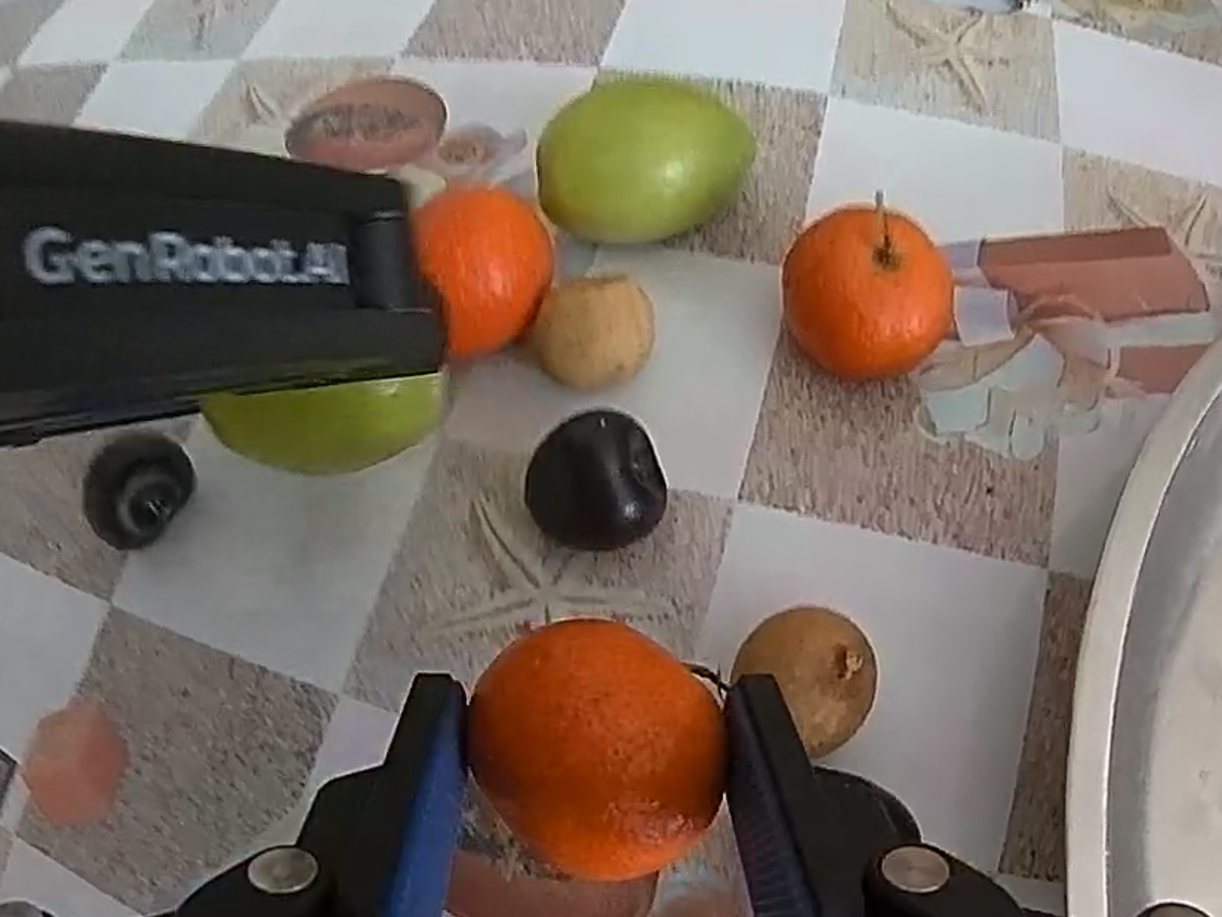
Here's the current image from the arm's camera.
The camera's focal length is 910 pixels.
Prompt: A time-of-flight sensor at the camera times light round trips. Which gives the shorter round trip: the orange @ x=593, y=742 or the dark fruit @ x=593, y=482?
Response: The orange

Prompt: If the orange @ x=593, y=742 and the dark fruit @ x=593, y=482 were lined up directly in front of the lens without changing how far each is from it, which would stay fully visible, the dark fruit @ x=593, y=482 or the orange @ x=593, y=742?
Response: The orange

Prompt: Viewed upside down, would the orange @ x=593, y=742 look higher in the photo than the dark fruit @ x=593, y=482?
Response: Yes

